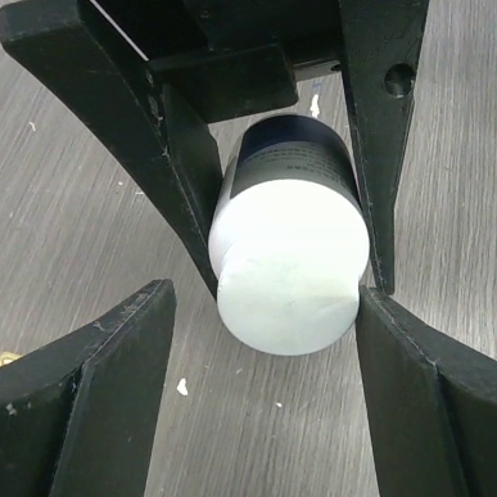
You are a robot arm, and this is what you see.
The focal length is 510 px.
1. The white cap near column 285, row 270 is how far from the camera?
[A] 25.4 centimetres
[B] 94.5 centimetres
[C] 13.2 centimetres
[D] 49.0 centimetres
[C] 13.2 centimetres
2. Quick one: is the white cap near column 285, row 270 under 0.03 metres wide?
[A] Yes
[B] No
[B] No
